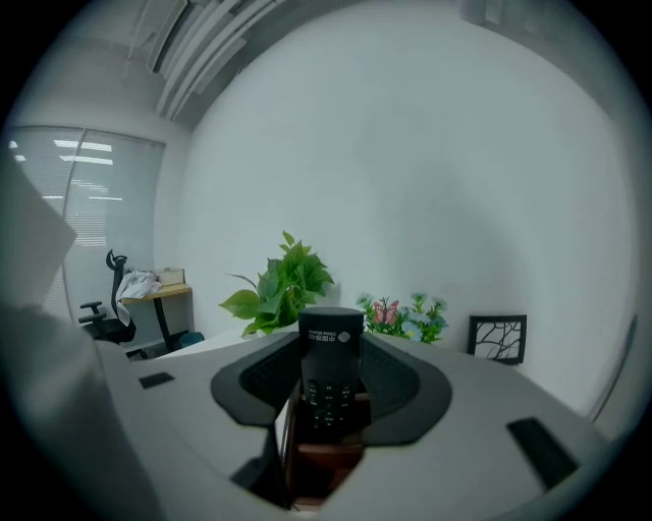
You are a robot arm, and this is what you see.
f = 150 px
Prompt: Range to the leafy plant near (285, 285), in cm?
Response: Maybe 31.6 centimetres.

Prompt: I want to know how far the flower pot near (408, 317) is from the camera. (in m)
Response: About 0.216 metres.

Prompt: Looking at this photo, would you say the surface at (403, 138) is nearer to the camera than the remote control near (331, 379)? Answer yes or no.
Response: No

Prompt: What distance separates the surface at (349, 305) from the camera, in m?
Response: Roughly 0.404 metres from the viewpoint.

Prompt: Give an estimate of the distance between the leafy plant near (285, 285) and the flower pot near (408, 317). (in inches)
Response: They're about 9.4 inches apart.

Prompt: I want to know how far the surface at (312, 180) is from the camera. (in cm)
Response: I'd estimate 42.9 centimetres.

